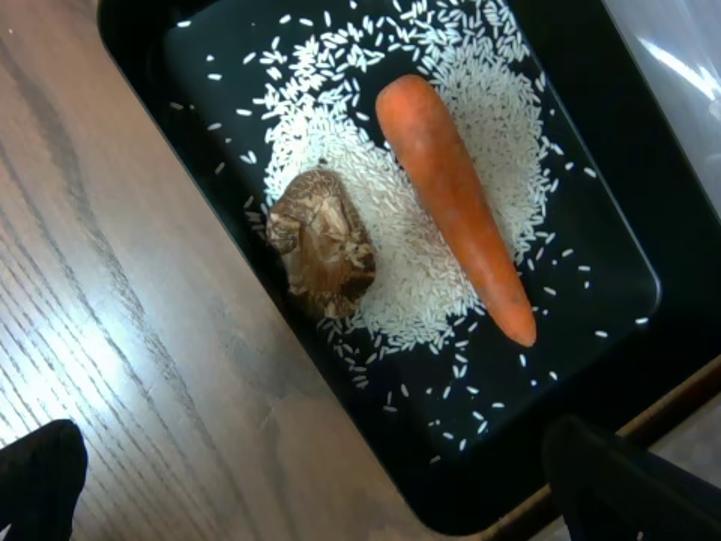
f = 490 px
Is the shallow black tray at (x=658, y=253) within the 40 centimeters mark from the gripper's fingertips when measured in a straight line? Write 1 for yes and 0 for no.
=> 1
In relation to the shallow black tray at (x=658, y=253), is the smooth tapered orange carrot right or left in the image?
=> left
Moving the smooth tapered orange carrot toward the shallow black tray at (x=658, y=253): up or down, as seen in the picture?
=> down
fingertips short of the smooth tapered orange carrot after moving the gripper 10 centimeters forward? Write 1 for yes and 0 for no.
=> 1
